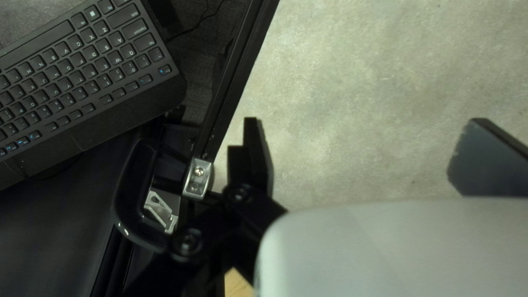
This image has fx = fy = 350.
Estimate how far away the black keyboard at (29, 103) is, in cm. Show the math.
Actual size ≈ 12.6 cm
Endpoints: (0, 50), (48, 138)
Size in pixels = √((48 - 0)² + (138 - 50)²) = 100 px
Depth = focal length × actual size / size in pixels = 350 × 12.6 / 100 = 44.1 cm
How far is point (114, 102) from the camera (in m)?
0.463
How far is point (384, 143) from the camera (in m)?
0.316
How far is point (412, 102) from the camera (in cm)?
29.8
